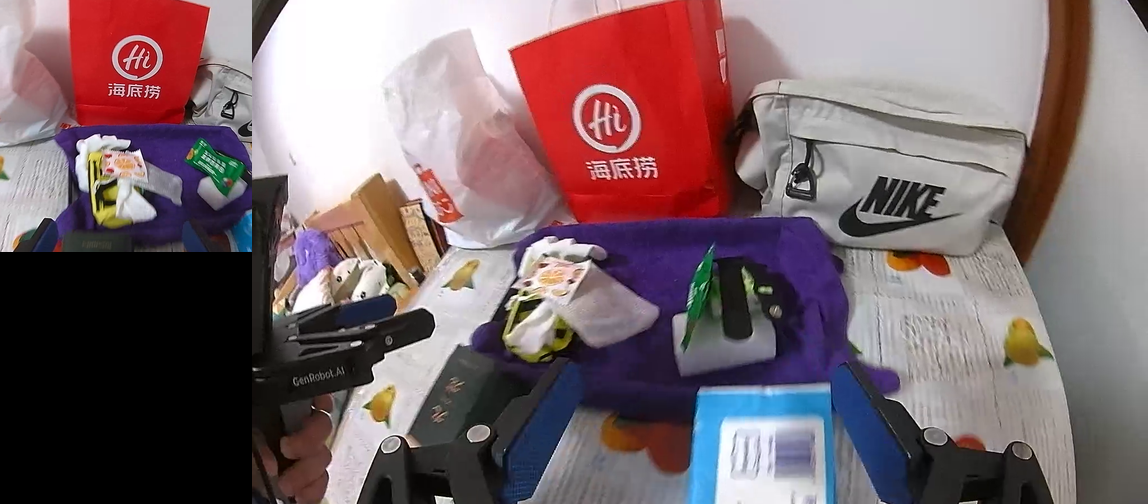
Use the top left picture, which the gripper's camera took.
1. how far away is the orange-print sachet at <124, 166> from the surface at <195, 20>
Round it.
0.27 metres
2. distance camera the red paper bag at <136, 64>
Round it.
The camera is 0.34 metres from the red paper bag at <136, 64>.
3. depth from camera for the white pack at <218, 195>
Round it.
It's roughly 0.27 metres from the lens.
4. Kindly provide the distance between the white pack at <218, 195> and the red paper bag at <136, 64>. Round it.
They're about 0.25 metres apart.
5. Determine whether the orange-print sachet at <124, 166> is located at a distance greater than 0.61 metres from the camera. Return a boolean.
False
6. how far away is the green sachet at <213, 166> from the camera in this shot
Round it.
0.30 metres, roughly.
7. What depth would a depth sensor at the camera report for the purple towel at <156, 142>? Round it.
The depth is 0.39 metres.
